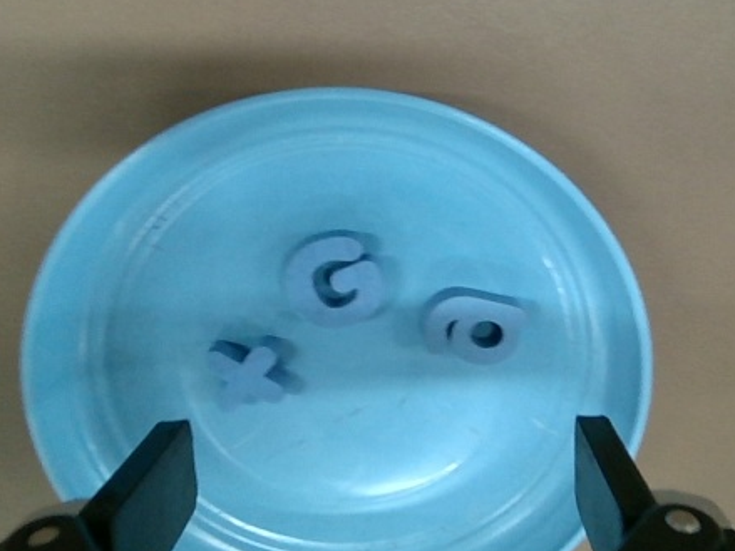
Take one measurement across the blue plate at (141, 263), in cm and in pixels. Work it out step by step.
Actual size ≈ 19.2 cm
Edge pixels: (22, 342), (648, 342)
Apparent size = 648 - 22 = 626 px
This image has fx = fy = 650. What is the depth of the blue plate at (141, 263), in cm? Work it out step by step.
Depth = focal length * actual size / apparent size = 650 * 19.2 / 626 = 19.9 cm
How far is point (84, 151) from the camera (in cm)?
20.4
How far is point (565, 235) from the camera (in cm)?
20.5
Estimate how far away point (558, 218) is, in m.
0.20
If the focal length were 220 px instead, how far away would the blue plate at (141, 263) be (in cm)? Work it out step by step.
Depth = focal length * actual size / apparent size = 220 * 19.2 / 626 = 6.7 cm
